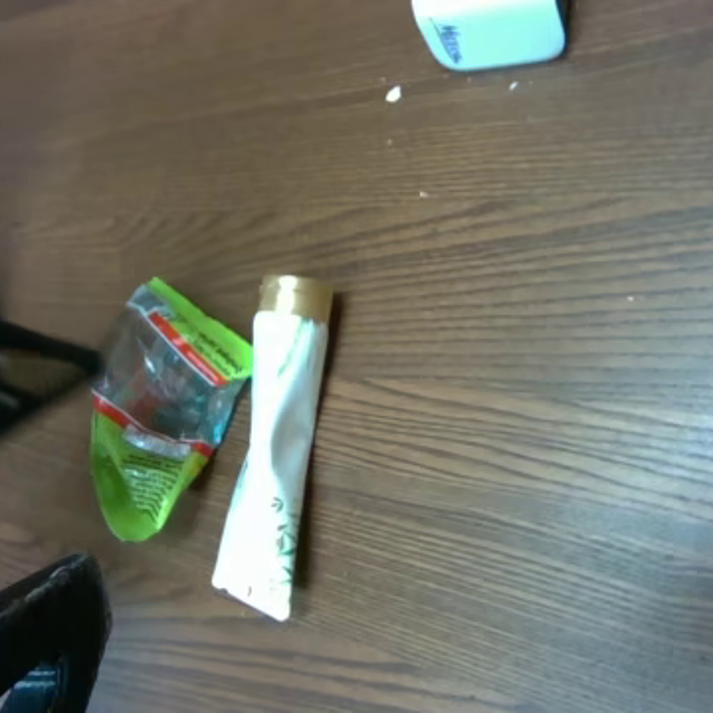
Query: Which direction, right or left, must x grow across the image so that the green packet @ column 179, row 359 gets a larger x than the white tube?
Result: Left.
Query: Which side of the white tube is its far side from the gripper, right or left, as the camera sees it?
Result: Left.
Query: If the image were mirrored left to right before planning, on which side, right or left, would the green packet @ column 179, row 359 appear?
Result: Right.
